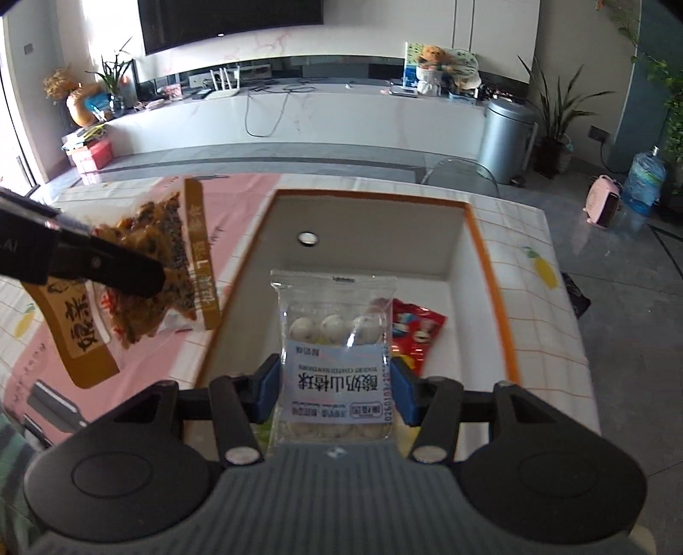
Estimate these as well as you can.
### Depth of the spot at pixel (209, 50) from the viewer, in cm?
146.9 cm

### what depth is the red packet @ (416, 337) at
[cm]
30.8 cm

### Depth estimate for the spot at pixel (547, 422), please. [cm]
6.4 cm

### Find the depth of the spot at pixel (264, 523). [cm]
3.7 cm

